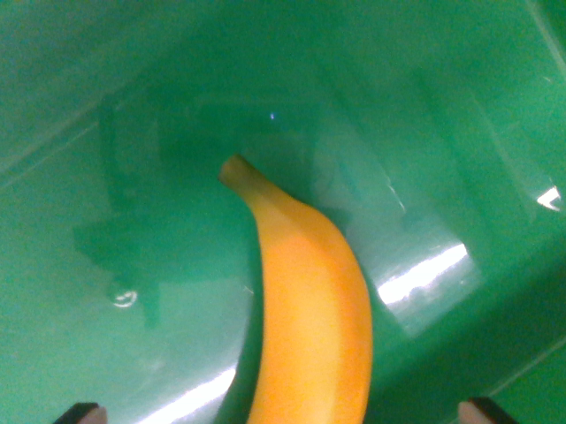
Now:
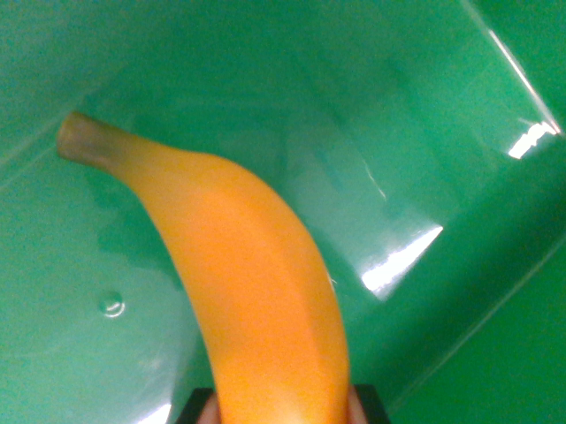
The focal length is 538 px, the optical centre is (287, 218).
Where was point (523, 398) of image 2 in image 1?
out of view
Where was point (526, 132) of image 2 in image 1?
out of view
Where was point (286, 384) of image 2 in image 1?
out of view
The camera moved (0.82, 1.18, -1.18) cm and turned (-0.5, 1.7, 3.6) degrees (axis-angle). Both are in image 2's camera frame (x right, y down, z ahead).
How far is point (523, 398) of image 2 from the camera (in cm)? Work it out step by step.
In image 1: out of view, so can't triangulate
Depth by eye ~ 19.7 cm
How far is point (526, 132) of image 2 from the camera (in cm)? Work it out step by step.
In image 1: out of view, so can't triangulate
Depth by eye ~ 22.0 cm
